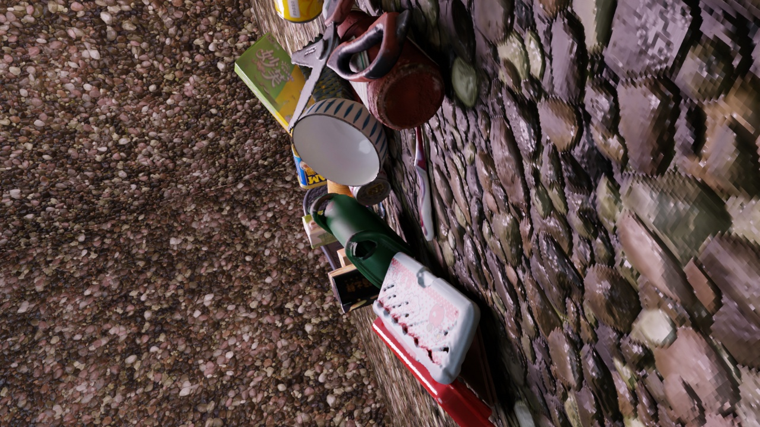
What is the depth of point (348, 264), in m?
0.982
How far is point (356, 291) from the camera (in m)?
0.783
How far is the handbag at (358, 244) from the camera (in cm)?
71.7
